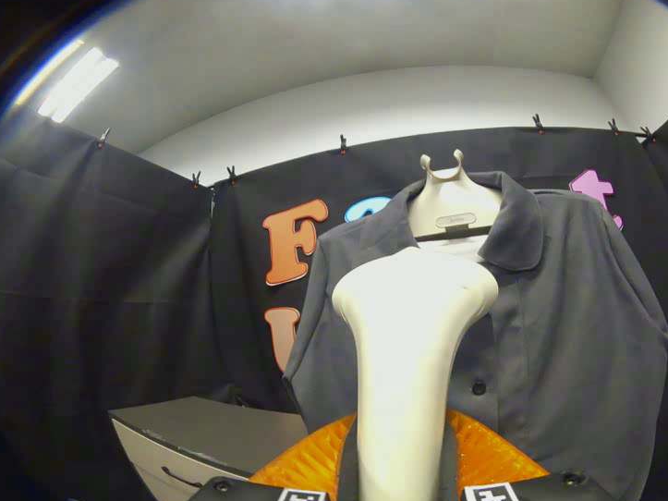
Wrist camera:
Input: Is the dark grey short-sleeved buttoned shirt at x=538, y=330 farther from the camera than the cream plastic garment steamer at x=403, y=385, or is it the other way around? Answer in JSON.
Output: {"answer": "dark grey short-sleeved buttoned shirt"}
Input: Say whether the surface at x=215, y=284 is located less than 300 centimeters from the camera that shot this. Answer in JSON.
Output: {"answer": true}
Input: does the surface at x=184, y=270 exceed 80 centimeters in distance from the camera
Answer in JSON.
Output: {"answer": true}
Input: Range to the surface at x=434, y=409 (cm)? Answer in JSON.
Output: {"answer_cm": 9.7}
Input: Measured from the camera, is the surface at x=402, y=125 farther than the surface at x=612, y=164? Answer in JSON.
Output: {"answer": true}
